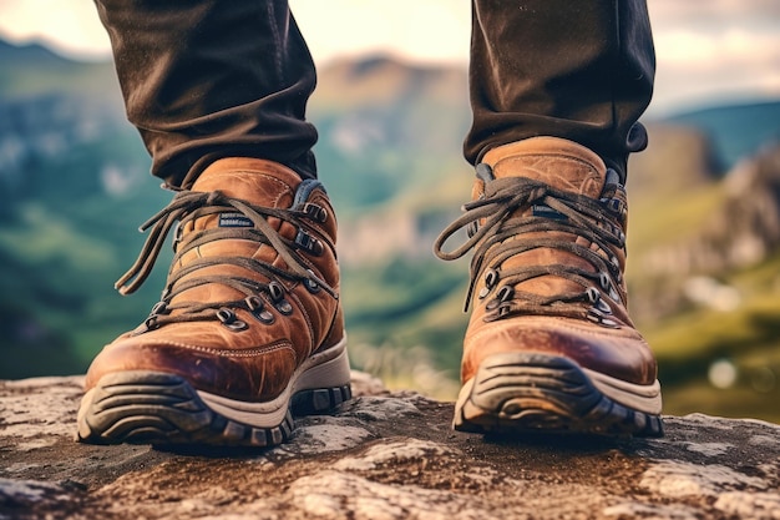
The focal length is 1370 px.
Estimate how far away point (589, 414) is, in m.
0.755
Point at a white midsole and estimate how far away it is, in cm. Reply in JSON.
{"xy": [609, 390], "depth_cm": 77.2}
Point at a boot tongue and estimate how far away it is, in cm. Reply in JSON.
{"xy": [560, 177], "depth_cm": 87.1}
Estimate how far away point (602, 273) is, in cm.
84.8
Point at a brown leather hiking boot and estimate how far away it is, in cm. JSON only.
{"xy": [550, 299], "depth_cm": 82.2}
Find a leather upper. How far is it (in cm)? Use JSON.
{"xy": [247, 303], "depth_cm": 83.7}
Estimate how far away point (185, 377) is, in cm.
77.7
